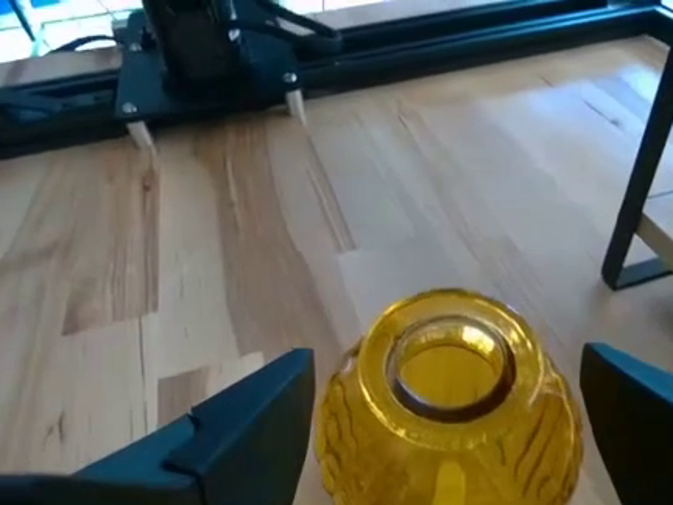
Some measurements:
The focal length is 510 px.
The distance from the gripper fingertips to the yellow vase near (451, 416) is what in millimetres? No need to be exact.
20 mm.

